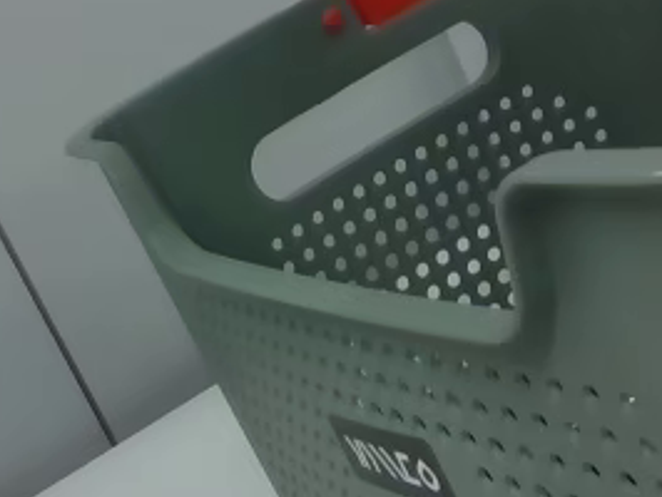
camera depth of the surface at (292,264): 0.567 m
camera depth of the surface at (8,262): 0.775 m
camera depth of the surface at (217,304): 0.454 m
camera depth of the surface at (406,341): 0.342 m
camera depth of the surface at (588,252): 0.268 m
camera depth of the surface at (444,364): 0.335 m
